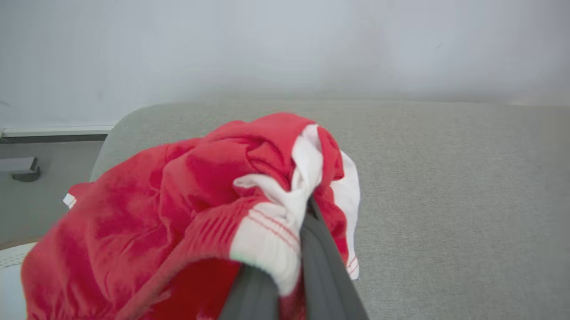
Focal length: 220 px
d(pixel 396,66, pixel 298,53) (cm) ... 23.8
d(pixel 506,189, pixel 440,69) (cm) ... 35.5
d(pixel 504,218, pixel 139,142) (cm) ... 50.4
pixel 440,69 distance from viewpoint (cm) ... 52.7
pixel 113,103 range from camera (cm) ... 57.0
